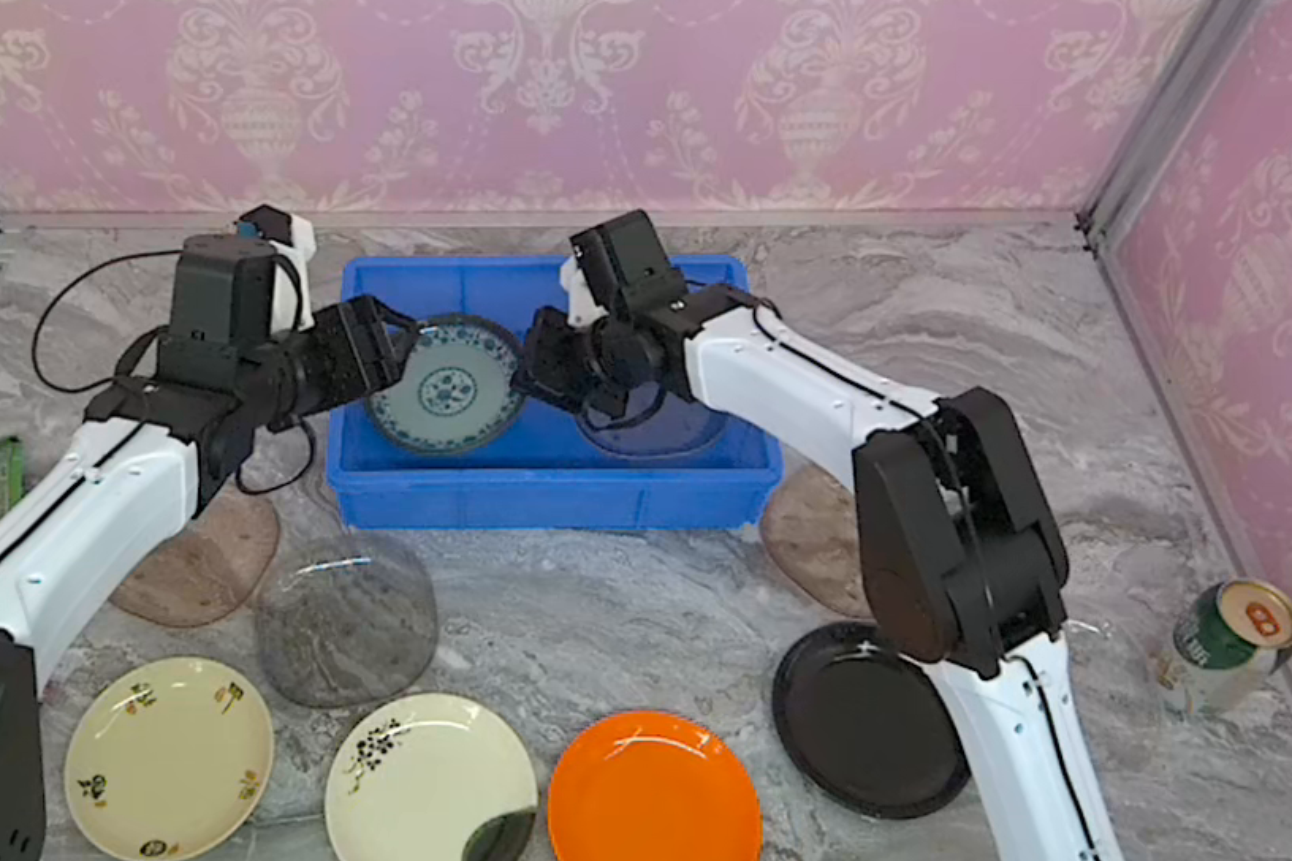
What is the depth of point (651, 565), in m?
0.986
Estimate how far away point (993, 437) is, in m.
0.629
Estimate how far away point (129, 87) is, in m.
1.149
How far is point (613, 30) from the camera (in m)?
1.092
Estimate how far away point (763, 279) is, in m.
1.192
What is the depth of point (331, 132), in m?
1.191
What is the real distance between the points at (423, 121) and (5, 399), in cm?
48.1
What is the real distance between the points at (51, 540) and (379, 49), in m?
0.685
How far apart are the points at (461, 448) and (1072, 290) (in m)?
0.651
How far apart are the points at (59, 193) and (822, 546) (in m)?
0.852
